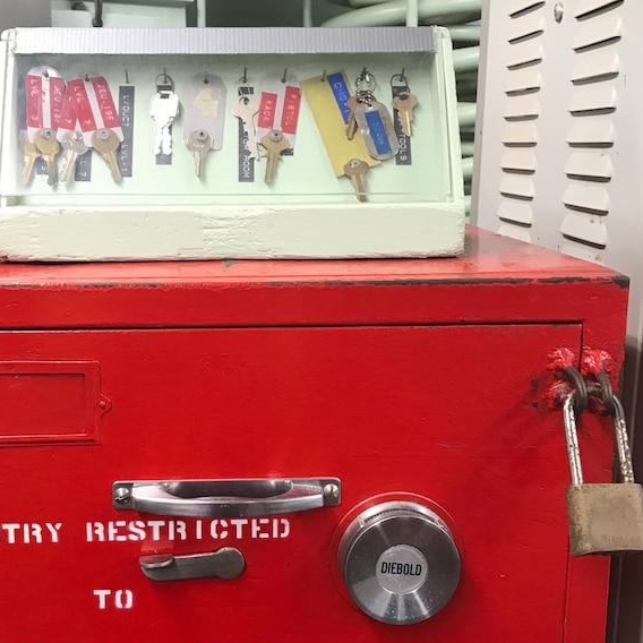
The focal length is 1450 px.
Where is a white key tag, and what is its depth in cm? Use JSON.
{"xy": [42, 104], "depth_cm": 93.6}
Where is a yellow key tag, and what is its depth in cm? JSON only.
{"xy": [334, 119], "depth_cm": 94.5}
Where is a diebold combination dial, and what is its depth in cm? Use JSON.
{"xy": [400, 562], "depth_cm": 86.6}
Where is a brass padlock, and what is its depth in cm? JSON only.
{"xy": [603, 502], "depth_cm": 81.6}
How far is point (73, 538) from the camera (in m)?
0.871
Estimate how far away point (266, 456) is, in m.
0.868
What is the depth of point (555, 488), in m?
0.878
